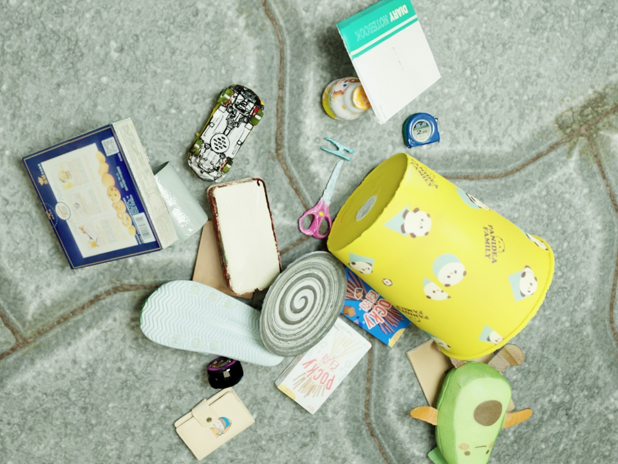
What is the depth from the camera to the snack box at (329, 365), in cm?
100.0
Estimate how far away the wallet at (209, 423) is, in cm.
98.6
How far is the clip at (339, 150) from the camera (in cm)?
94.0
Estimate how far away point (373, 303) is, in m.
0.980
